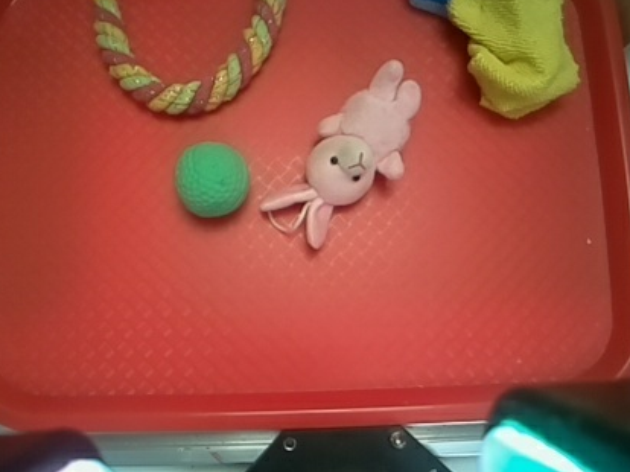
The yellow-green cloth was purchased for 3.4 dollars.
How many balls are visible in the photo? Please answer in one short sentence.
There is one ball visible.
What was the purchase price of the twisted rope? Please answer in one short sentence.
The price of the twisted rope cannot be determined from the photo.
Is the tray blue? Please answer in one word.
No
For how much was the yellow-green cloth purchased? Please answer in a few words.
3.4 dollars
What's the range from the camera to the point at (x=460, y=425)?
272 mm
